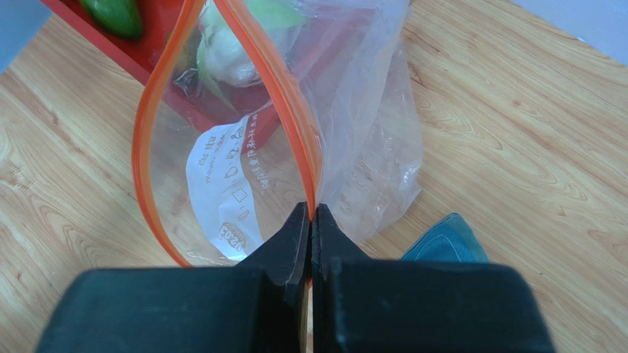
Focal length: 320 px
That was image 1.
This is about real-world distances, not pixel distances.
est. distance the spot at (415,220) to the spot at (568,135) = 18 cm.
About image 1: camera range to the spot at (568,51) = 34 cm.
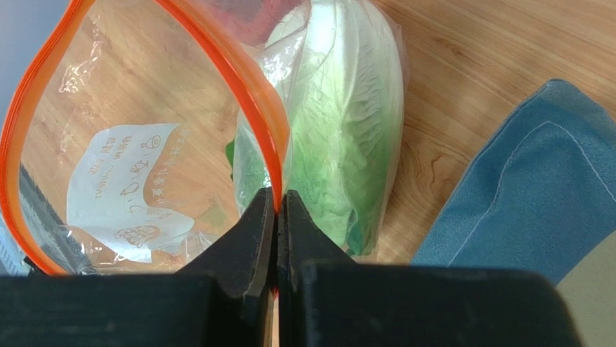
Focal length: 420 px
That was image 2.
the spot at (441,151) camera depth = 31 cm.
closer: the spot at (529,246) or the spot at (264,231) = The spot at (264,231).
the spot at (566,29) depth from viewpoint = 27 cm.
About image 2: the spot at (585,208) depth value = 21 cm.
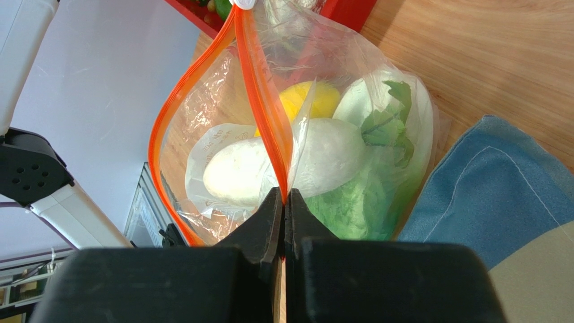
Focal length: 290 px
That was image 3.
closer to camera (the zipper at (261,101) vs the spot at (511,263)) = The zipper at (261,101).
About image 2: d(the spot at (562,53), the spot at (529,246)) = 15 cm.
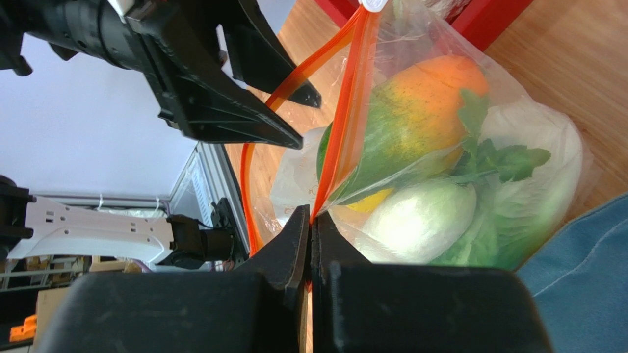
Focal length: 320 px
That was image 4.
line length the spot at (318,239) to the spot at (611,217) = 19 cm.
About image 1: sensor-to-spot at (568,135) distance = 33 cm.
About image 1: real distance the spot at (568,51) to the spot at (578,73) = 3 cm.
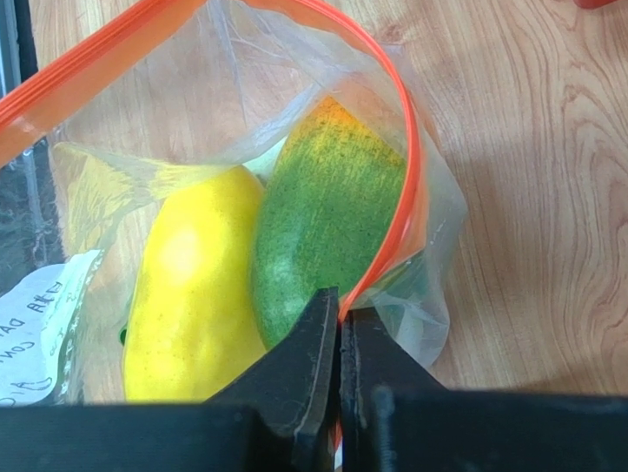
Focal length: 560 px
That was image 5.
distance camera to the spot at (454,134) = 32 cm.
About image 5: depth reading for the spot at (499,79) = 31 cm.
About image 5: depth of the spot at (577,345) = 28 cm.
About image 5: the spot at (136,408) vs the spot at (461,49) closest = The spot at (136,408).
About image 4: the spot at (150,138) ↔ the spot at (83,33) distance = 60 cm.
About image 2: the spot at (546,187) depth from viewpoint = 21 cm.
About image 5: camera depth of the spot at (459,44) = 32 cm.
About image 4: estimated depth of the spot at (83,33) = 20 cm.
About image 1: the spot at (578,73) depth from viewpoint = 34 cm.
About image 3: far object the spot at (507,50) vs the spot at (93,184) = The spot at (93,184).
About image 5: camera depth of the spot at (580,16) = 29 cm.
